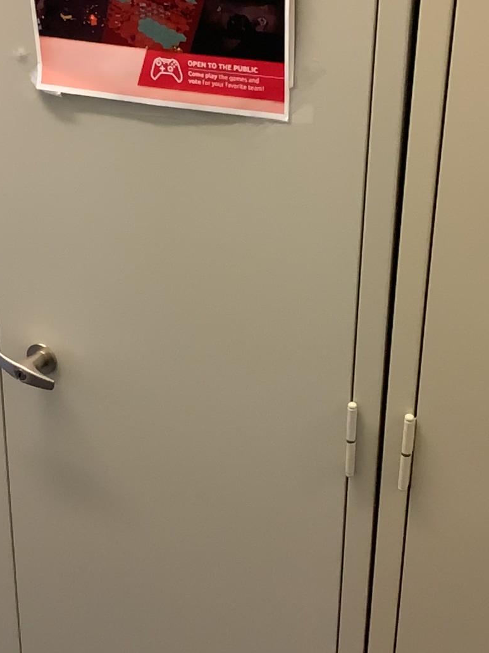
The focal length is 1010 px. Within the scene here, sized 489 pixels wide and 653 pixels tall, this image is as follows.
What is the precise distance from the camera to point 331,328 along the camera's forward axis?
1.08 metres

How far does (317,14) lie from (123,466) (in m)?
0.62

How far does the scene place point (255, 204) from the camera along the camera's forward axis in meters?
1.06

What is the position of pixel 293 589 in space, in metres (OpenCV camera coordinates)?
(0.06, 0.31, 1.25)

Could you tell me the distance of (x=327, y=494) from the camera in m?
1.17

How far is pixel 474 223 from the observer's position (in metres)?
0.97

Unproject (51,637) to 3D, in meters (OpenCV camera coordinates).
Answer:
(-0.27, 0.43, 1.47)

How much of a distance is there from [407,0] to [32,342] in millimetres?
629

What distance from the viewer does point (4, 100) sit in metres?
1.13

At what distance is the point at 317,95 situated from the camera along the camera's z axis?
38.5 inches

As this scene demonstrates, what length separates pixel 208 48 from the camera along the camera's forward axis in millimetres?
997

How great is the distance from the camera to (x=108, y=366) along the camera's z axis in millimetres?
1230

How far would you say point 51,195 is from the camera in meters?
1.16

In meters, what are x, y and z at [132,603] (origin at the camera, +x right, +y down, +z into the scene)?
(-0.15, 0.36, 1.38)
